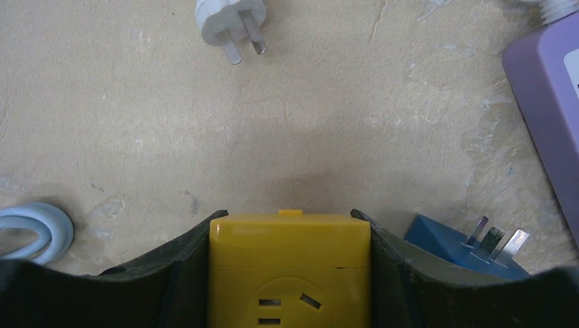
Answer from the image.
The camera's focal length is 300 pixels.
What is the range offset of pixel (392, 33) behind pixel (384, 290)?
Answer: 6.6 cm, approximately.
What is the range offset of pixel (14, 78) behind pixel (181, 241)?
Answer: 9.5 cm, approximately.
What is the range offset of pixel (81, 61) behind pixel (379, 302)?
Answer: 8.8 cm, approximately.
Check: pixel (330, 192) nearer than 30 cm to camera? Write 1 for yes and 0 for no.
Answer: 1
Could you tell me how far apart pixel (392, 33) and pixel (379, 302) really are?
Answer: It comes to 13.6 cm.
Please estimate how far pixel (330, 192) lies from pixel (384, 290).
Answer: ~9.2 cm
